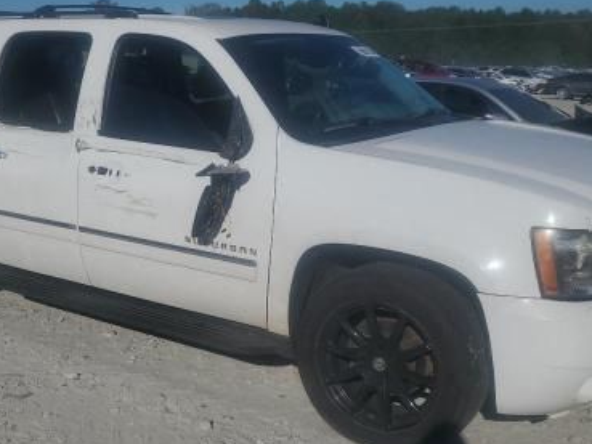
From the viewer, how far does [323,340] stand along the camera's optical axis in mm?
3693

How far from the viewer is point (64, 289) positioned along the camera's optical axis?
466 centimetres

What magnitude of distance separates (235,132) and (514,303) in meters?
1.44

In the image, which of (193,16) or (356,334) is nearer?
(356,334)

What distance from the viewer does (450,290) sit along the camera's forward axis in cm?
339

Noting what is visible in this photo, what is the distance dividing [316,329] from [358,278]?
0.32 m

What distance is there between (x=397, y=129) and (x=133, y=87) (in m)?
1.36

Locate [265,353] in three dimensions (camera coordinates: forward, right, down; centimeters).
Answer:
(405, -15, 64)

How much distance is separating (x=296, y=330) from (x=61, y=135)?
5.58ft

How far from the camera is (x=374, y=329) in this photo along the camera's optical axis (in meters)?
3.58

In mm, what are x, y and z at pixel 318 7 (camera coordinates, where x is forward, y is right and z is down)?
(43115, 1112, -10913)

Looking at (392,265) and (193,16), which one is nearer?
(392,265)

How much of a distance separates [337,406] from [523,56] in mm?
66797

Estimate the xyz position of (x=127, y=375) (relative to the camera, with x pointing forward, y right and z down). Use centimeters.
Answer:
(445, -91, 83)

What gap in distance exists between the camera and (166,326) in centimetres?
430

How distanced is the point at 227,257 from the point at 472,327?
119 centimetres

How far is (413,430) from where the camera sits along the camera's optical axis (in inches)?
139

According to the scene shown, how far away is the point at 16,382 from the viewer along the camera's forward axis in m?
4.34

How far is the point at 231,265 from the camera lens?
3888mm

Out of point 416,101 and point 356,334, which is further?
point 416,101

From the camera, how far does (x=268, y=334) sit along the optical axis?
13.0 feet
